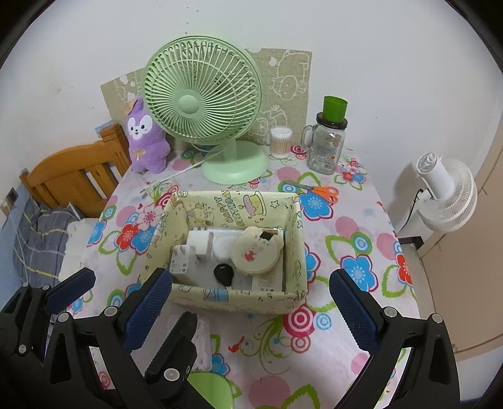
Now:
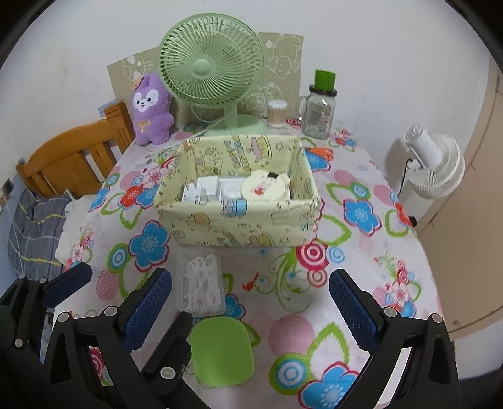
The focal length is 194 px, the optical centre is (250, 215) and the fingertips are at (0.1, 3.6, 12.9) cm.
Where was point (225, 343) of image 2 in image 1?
[210, 393]
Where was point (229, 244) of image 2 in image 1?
[218, 309]
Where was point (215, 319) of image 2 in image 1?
[203, 374]
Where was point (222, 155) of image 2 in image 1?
[213, 210]
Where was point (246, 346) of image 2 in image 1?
[228, 397]
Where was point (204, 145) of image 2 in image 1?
[193, 200]
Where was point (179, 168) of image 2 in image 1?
[167, 230]
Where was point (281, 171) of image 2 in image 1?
[277, 226]
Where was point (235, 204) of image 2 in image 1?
[216, 294]
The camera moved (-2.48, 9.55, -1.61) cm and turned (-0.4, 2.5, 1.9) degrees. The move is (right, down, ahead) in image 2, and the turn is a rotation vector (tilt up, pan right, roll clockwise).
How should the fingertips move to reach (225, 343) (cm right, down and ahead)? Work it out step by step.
In image 1: (210, 393)
Lens distortion: too large to triangulate
Depth by eye ≈ 19.3 cm
Right of the camera ≈ -2.9 cm
Down from the camera ≈ 15.2 cm
Offset = (right, down, depth) - fingertips = (-2.9, 15.2, 19.3) - (0.1, 3.6, 12.9) = (-3.0, 11.6, 6.4) cm
Is that point where the fingertips would close? no
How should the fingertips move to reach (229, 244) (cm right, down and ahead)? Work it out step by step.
In image 1: (218, 309)
Lens distortion: too large to triangulate
Depth by eye ≈ 27.0 cm
Right of the camera = (x - centre x) × depth / focal length = (229 - 250) × 27.0 / 194 = -2.9 cm
Down from the camera = (y - centre y) × depth / focal length = (244 - 215) × 27.0 / 194 = 4.0 cm
Offset = (right, down, depth) - fingertips = (-2.9, 4.0, 27.0) - (0.1, 3.6, 12.9) = (-3.0, 0.4, 14.1) cm
Is that point where the fingertips would close? no
